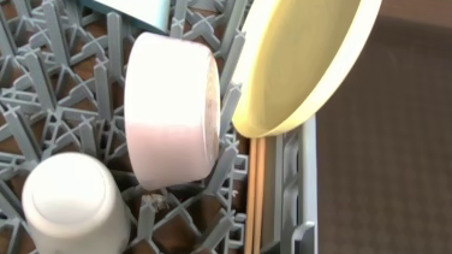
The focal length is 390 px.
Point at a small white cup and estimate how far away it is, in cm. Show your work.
Pixel: (76, 211)
Endpoints: (31, 234), (119, 194)
Size in the image = √((119 - 31)² + (234 - 194)²) = 97 px
Physical size ≈ 5.8 cm
Depth = focal length · physical size / size in the image = 390 · 5.8 / 97 = 23.3 cm
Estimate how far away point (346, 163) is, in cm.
38.7
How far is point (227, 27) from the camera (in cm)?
36.2
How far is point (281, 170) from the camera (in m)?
0.313
